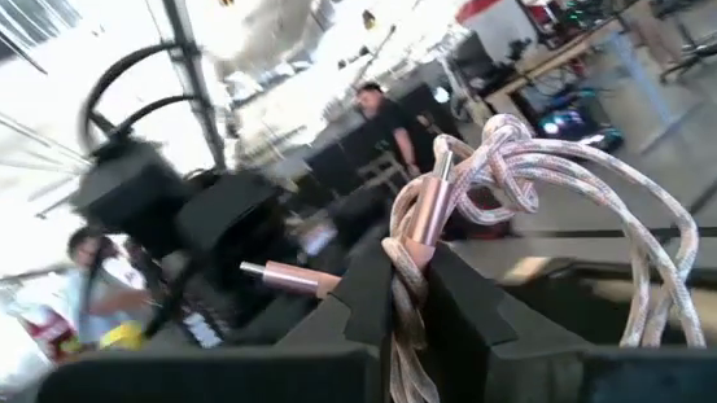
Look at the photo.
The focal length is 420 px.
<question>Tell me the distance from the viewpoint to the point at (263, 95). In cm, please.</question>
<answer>429.9 centimetres.</answer>
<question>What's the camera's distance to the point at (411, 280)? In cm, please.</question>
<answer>8.9 centimetres.</answer>
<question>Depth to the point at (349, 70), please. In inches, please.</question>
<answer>165.5 inches.</answer>
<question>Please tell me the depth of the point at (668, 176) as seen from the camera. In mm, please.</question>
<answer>2224 millimetres.</answer>
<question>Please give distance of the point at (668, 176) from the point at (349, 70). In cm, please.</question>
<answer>291.8 centimetres.</answer>
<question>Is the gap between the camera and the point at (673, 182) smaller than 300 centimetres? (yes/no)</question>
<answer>Yes.</answer>
